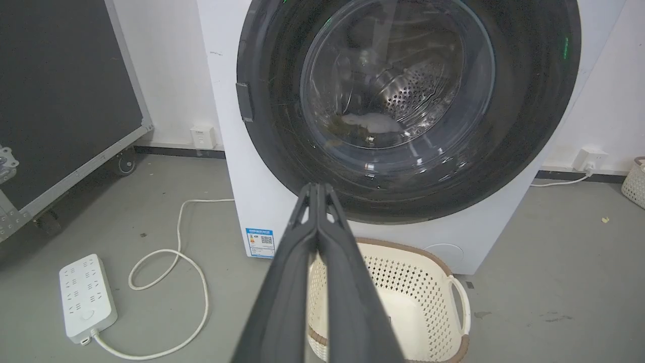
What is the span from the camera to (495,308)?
0.62 metres

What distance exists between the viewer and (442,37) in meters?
0.37

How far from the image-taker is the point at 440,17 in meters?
0.35

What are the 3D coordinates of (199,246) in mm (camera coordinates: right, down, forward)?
(-373, 160, 738)

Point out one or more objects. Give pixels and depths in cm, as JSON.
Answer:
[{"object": "door", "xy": [403, 90], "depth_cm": 43.3}, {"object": "black wheeled case", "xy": [60, 90], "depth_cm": 67.9}]

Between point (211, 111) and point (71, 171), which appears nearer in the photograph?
point (71, 171)

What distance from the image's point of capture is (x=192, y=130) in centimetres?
106.5

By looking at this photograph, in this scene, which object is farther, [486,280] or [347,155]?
[486,280]

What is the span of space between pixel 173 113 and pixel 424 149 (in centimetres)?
105.7

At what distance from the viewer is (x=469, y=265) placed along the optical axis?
0.63 meters

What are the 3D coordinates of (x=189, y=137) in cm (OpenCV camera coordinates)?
(-61.1, -25.5, 111.5)

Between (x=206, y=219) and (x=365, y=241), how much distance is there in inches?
21.69

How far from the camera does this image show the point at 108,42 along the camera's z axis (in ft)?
2.73

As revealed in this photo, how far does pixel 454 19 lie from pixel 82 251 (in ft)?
3.52

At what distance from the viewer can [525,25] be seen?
12.18 inches

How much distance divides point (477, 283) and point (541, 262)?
9.86 inches

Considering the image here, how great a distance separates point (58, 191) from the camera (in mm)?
685
